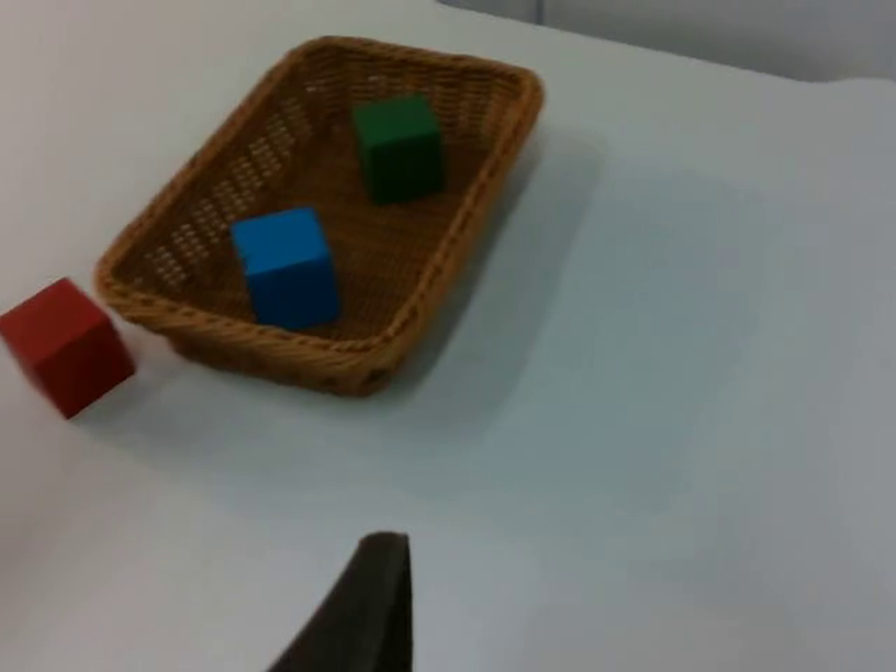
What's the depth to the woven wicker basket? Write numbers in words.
Sixty-one centimetres
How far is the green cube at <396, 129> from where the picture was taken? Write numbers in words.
Fifty-six centimetres
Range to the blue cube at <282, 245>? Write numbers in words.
Forty-nine centimetres
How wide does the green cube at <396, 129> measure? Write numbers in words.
Five centimetres
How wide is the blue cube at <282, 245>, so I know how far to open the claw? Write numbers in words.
Five centimetres
